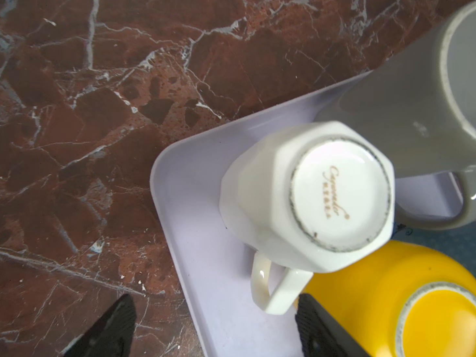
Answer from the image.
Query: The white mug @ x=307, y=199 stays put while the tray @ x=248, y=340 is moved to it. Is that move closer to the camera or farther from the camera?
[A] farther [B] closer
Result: [B]
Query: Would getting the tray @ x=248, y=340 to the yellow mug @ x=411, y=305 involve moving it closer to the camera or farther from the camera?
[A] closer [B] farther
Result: [A]
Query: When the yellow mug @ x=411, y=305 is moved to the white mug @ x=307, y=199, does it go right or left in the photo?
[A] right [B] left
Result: [B]
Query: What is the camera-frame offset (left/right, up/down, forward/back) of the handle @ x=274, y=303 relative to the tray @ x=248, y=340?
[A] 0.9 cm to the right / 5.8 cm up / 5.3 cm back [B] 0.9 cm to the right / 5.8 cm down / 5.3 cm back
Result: [A]
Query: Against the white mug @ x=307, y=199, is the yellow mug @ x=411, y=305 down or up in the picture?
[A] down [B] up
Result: [A]
